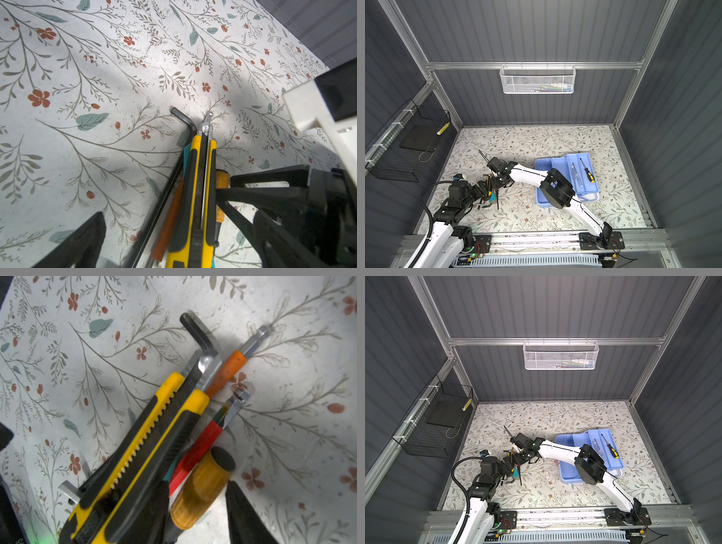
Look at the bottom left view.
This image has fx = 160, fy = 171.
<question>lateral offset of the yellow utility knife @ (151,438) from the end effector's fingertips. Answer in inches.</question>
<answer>Left by 1 inch</answer>
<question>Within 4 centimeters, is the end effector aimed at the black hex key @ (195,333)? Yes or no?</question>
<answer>No</answer>
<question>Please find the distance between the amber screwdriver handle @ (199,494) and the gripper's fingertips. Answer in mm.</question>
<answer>4 millimeters</answer>
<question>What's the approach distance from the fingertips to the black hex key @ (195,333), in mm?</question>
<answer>64 millimeters</answer>
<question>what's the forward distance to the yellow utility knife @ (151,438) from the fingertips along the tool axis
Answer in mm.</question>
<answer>14 millimeters</answer>
